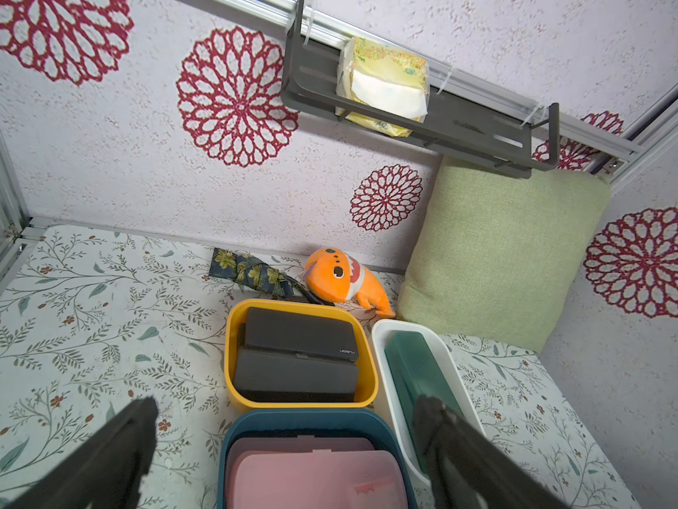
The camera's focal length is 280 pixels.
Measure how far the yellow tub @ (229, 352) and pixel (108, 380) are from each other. 166mm.
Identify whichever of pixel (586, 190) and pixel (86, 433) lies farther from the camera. Pixel (586, 190).
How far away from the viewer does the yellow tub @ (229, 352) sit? 406mm.
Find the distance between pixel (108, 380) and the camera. 348mm.
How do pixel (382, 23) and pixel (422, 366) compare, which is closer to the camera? Pixel (382, 23).
